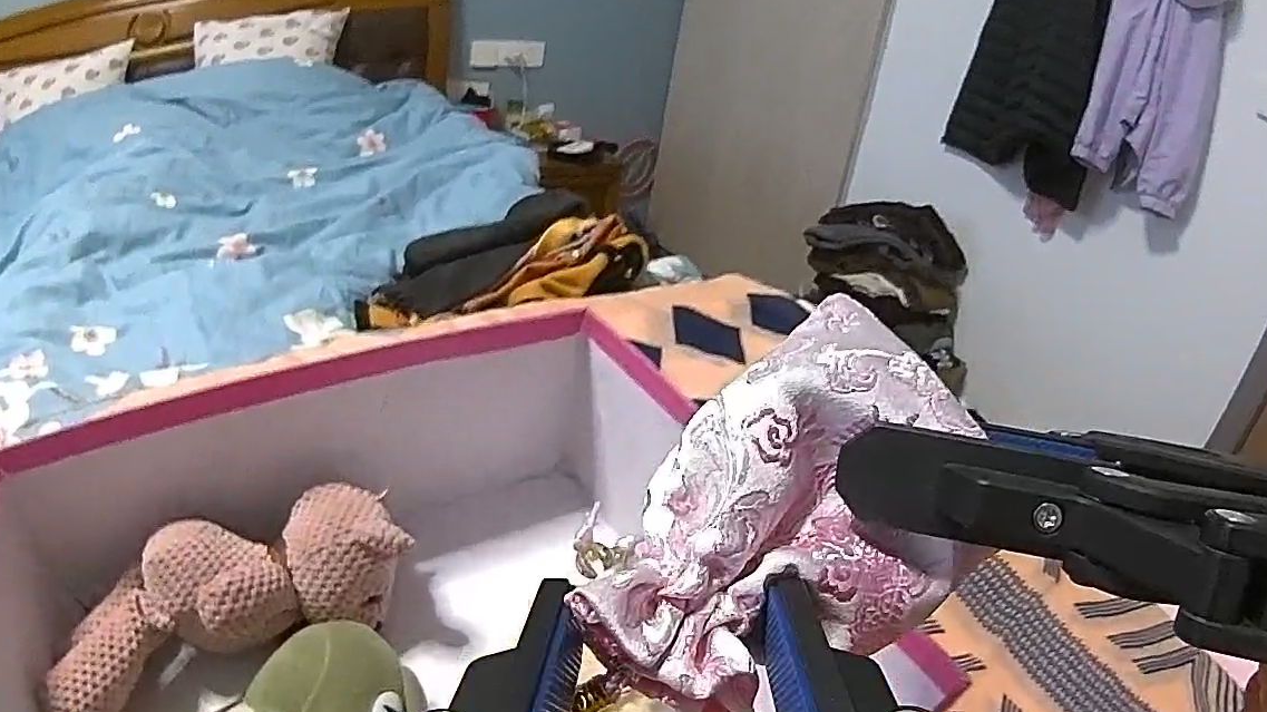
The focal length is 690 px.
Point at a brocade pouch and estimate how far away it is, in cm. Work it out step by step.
Location: (783, 487)
Opposite edges: (687, 425), (884, 647)
Size in the image = sqrt((884 - 687)**2 + (647 - 425)**2) = 297 px
Physical size ~ 6.1 cm
Distance = focal length * physical size / size in the image = 690 * 6.1 / 297 = 14.2 cm
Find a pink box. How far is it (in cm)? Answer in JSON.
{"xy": [282, 409], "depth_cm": 25.4}
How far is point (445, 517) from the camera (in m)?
0.339
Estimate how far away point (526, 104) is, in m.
2.034
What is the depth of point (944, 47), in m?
1.409
